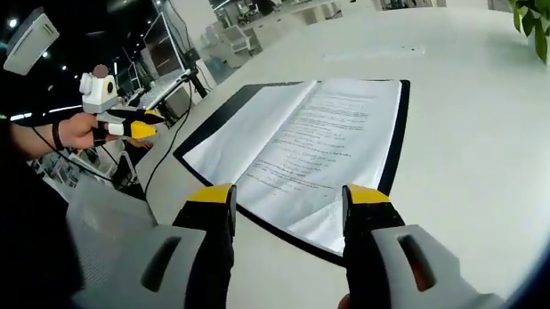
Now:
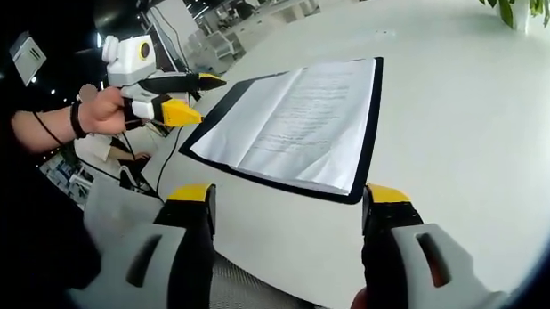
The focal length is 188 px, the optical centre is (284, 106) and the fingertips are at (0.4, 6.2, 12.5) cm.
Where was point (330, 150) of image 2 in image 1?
[334, 201]
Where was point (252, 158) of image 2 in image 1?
[243, 188]
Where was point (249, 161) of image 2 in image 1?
[240, 191]
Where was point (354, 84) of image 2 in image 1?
[375, 112]
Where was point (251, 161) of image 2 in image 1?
[241, 192]
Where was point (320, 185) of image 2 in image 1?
[315, 243]
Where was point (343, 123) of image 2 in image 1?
[355, 164]
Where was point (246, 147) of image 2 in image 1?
[239, 171]
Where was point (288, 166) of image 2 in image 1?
[283, 209]
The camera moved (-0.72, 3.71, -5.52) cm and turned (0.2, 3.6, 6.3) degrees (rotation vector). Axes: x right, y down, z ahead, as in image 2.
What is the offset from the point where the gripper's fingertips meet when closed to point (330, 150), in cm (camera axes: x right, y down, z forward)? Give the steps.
In image 1: (334, 201)
Lens distortion: too large to triangulate
Depth by eye ≈ 23.0 cm
Right of the camera ≈ 5.8 cm
Down from the camera ≈ 5.5 cm
From the fingertips = (right, down, depth) − fingertips = (5.8, 5.5, 23.0) − (0.4, 6.2, 12.5) = (5.4, -0.7, 10.5) cm
If I closed now, would that point be between the fingertips? no
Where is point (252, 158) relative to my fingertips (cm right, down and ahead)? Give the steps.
In image 1: (243, 188)
Lens distortion: too large to triangulate
Depth by eye ≈ 29.4 cm
Right of the camera ≈ -5.2 cm
Down from the camera ≈ 8.3 cm
From the fingertips = (right, down, depth) − fingertips = (-5.2, 8.3, 29.4) − (0.4, 6.2, 12.5) = (-5.6, 2.1, 16.9) cm
If I closed now, would that point be between the fingertips? no
